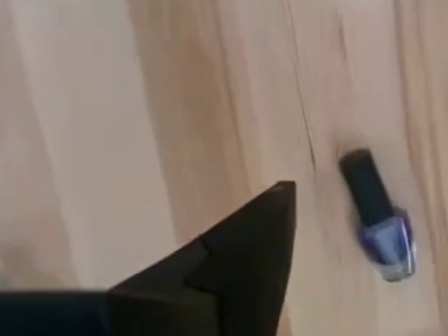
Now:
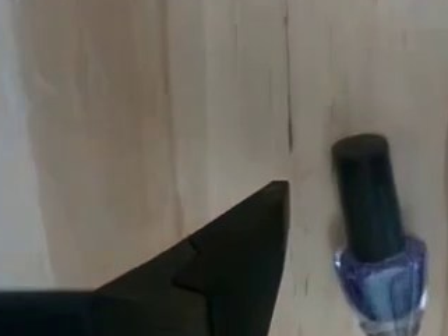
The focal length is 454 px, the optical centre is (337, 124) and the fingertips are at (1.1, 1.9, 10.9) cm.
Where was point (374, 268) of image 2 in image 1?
[378, 228]
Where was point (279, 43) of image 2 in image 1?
[297, 105]
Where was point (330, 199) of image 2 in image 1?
[343, 194]
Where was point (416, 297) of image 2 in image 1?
[408, 244]
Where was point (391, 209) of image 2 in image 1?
[380, 191]
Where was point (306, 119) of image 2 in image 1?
[320, 146]
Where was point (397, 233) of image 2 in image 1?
[387, 207]
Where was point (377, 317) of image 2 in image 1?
[386, 262]
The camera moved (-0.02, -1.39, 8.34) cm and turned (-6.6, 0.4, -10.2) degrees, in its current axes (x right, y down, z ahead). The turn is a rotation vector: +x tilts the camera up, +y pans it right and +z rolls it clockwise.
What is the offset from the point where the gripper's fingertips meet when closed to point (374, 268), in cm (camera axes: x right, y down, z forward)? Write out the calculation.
Match in image 1: (378, 228)
Lens distortion: small
Without the rotation = (378, 228) rotated by (6.6, -0.4, 10.2) degrees = (360, 180)
Shift in y = 180 - 268 = -88 px
Pixels from centre = 180 - 124 = 56 px
Depth = (focal length × move down - pixels from centre × move ahead) / shift = (454 × (-1.39) - 56 × 8.34) / (-88) = (-631.06 - 467.04) / (-88) = -1098.1 / (-88) = 12.5 cm
Right of the camera = (x - centre x) × depth / focal length = (374 - 337) × 12.5 / 454 = 1.0 cm
Down from the camera = (y - centre y) × depth / focal length = (268 - 124) × 12.5 / 454 = 4.0 cm
From the fingertips = (right, down, depth) - fingertips = (1.0, 4.0, 12.5) - (1.1, 1.9, 10.9) = (-0.1, 2.1, 1.6) cm
Would closing now pinch that exact spot? no
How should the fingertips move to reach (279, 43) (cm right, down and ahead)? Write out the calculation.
Match in image 1: (297, 105)
Lens distortion: small
Without the rotation = (297, 105) rotated by (6.6, -0.4, 10.2) degrees = (302, 45)
Shift in x = 302 - 279 = 23 px
Pixels from centre = 302 - 337 = -35 px
Depth = (focal length × move right - pixels from centre × move ahead) / shift = (454 × (-0.02) - (-35) × 8.34) / 23 = (-9.08 - (-291.9)) / 23 = 282.82 / 23 = 12.3 cm
Right of the camera = (x - centre x) × depth / focal length = (279 - 337) × 12.3 / 454 = -1.6 cm
Down from the camera = (y - centre y) × depth / focal length = (43 - 124) × 12.3 / 454 = -2.2 cm
From the fingertips = (right, down, depth) - fingertips = (-1.6, -2.2, 12.3) - (1.1, 1.9, 10.9) = (-2.7, -4.1, 1.4) cm
Would closing now pinch that exact spot? no
